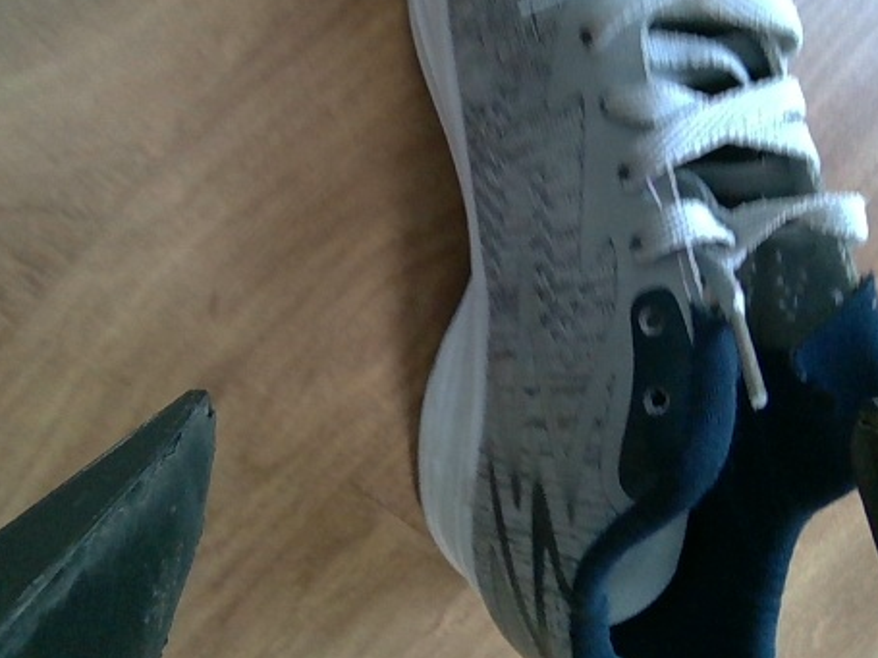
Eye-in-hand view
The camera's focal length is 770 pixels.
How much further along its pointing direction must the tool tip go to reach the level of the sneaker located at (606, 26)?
76 mm in the pointing direction.
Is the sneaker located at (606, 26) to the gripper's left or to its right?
The answer is right.
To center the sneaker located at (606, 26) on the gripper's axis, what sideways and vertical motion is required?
It's 18 mm to the right and 32 mm up in the gripper's frame.
